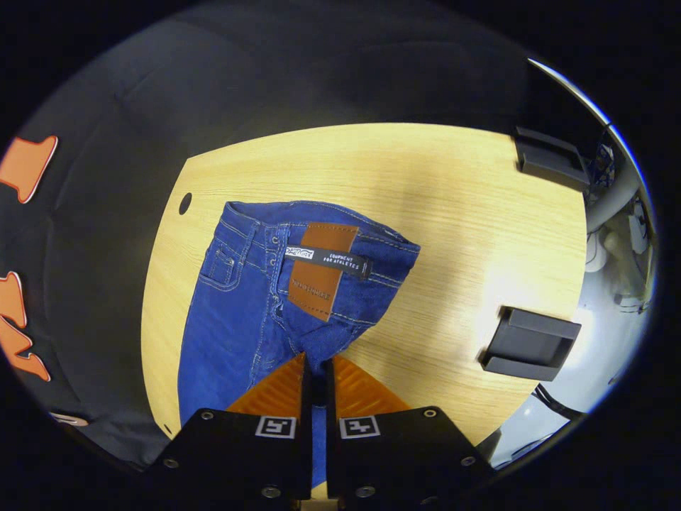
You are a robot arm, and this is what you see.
depth at pixel (496,219) ... 162 mm
distance camera to pixel (213,353) ... 250 mm
camera range to pixel (333,400) ... 82 mm
closest between pixel (328,144) and pixel (147,151) ... Pixel (328,144)
pixel (351,270) depth from viewpoint ... 146 mm
camera depth of pixel (482,223) ... 167 mm
